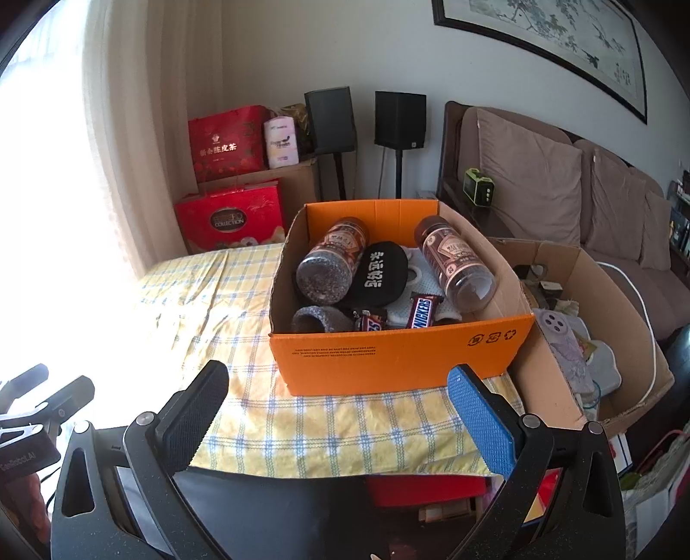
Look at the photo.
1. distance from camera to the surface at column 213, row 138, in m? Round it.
0.63 m
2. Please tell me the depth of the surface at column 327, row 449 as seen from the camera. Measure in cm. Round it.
20 cm
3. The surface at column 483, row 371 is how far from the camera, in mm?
235 mm
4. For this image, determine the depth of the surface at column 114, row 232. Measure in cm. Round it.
39 cm
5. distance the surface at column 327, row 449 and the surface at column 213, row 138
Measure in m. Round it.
0.80 m
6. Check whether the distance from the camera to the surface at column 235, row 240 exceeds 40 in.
nope
